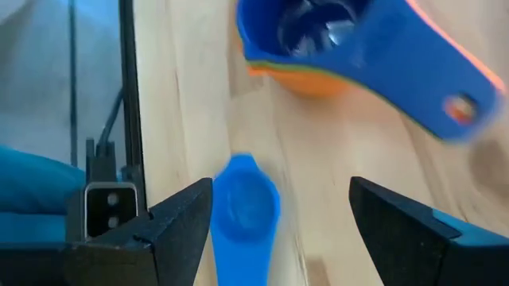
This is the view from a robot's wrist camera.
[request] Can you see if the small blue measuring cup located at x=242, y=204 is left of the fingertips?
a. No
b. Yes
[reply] b. Yes
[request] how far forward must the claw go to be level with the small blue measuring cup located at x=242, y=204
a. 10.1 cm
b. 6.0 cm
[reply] b. 6.0 cm
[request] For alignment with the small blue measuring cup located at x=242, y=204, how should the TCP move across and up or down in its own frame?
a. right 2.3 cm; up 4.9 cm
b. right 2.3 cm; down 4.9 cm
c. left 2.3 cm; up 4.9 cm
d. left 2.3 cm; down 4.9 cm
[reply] d. left 2.3 cm; down 4.9 cm
